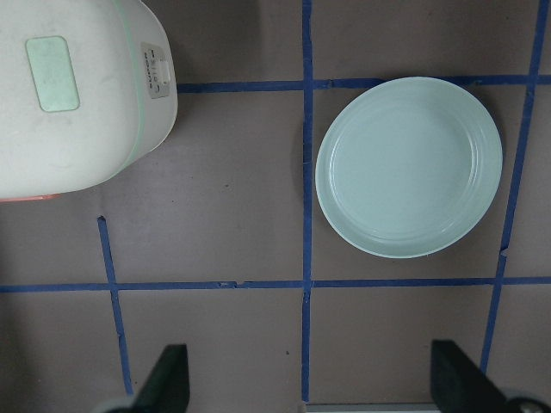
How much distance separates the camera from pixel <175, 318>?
Looks like 520 millimetres.

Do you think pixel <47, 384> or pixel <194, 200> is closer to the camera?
The closer one is pixel <194, 200>.

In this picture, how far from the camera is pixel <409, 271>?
Looks like 495 millimetres.

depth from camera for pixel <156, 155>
Estimated at 453 millimetres.

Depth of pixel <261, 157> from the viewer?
Depth: 453 millimetres.

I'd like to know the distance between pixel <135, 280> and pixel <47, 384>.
Somewhere around 219 millimetres.

